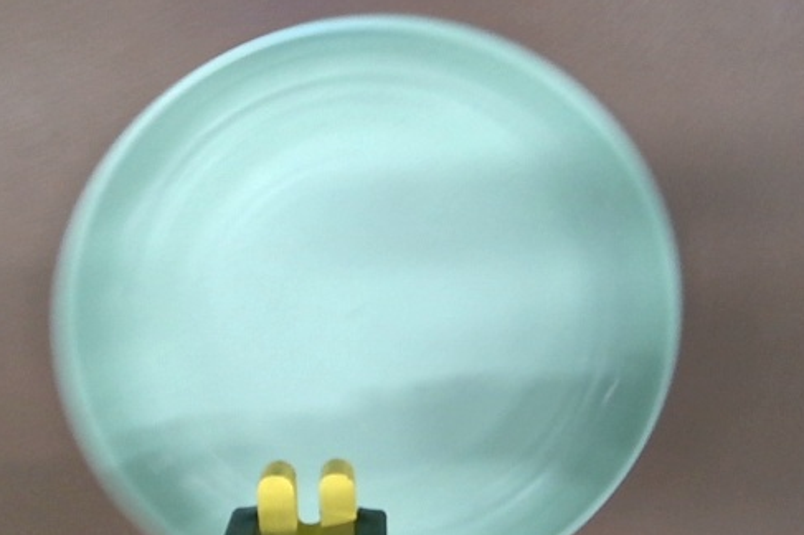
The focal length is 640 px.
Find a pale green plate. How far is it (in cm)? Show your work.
Location: (377, 246)
Edges: (59, 262), (678, 334)
Apparent span = sqrt((678 - 59)**2 + (334 - 262)**2) = 623 px
Actual span ~ 19.8 cm
Distance = focal length * actual span / apparent span = 640 * 19.8 / 623 = 20.3 cm
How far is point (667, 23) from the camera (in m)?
0.206
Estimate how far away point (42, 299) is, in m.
0.226
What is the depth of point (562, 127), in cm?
19.7
